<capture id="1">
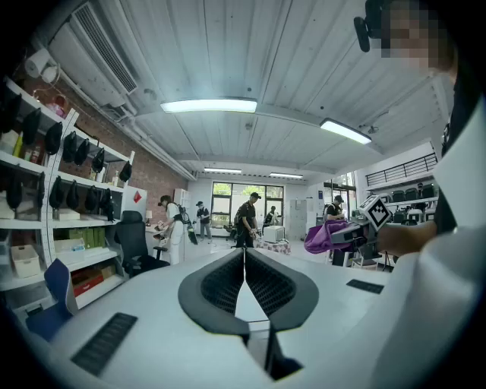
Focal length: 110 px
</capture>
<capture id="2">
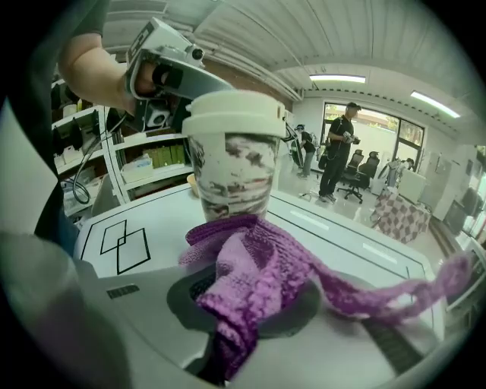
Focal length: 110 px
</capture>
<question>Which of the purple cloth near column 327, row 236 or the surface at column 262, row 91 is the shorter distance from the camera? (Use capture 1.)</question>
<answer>the purple cloth near column 327, row 236</answer>
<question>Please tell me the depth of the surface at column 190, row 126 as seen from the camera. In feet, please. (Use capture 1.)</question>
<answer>roughly 7.5 ft</answer>
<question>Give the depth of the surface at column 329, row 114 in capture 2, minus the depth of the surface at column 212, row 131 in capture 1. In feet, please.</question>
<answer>2.6 ft</answer>
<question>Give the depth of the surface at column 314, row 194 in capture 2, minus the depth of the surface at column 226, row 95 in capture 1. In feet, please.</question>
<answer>2.8 ft</answer>
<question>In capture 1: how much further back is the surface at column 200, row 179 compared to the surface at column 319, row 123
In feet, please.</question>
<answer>roughly 13.5 ft</answer>
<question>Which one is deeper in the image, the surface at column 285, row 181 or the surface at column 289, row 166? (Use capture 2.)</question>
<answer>the surface at column 289, row 166</answer>
